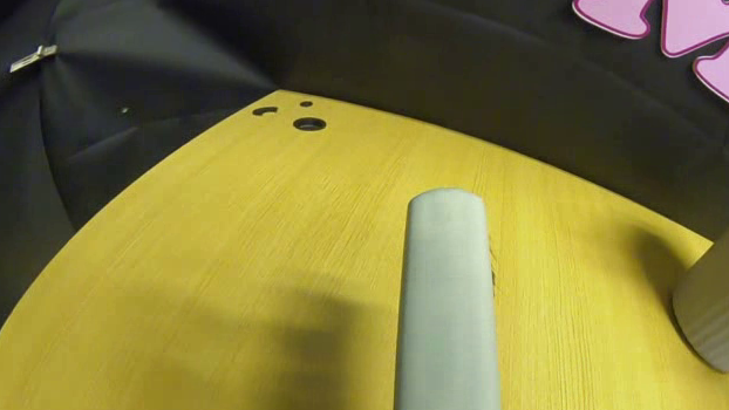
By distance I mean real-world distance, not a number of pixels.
Between the point at (478,316) and the point at (251,336), the distance is 21.8 cm.
Between the point at (546,132) and the point at (647,233), the distance is 26.4 cm.
Between the point at (285,84) and the point at (205,403), the distance is 63.7 cm.
As far as I can tell, the point at (251,336) is 27.3 cm from the camera.
Depth-wise, of the point at (631,329) and the point at (205,403), the nearer is the point at (205,403).
